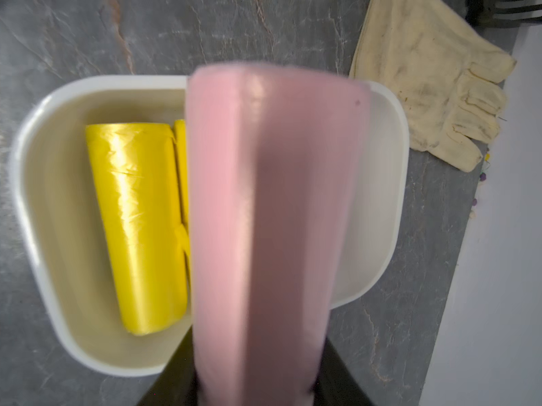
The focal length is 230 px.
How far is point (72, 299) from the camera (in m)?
0.13
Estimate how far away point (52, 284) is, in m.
0.12
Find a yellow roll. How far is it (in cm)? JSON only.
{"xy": [129, 150], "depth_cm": 12.2}
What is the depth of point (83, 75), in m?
0.15
